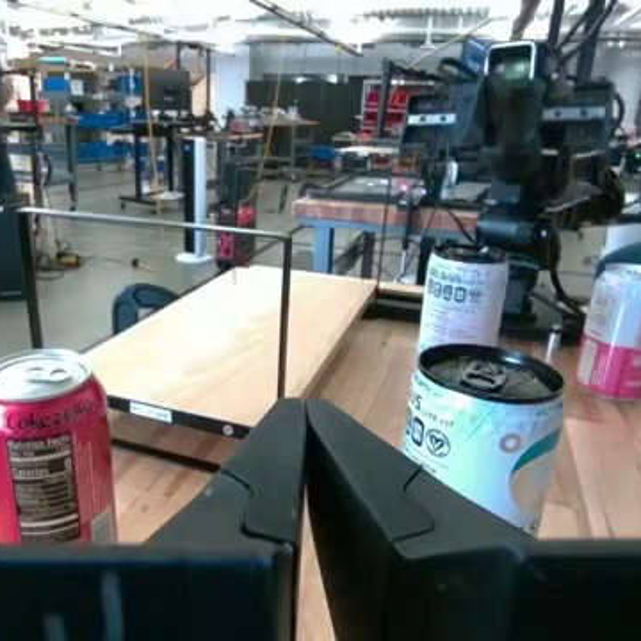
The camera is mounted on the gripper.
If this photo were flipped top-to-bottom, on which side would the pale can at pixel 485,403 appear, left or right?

right

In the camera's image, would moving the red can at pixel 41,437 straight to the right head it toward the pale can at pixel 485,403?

yes

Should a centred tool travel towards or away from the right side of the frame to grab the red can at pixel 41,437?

away from

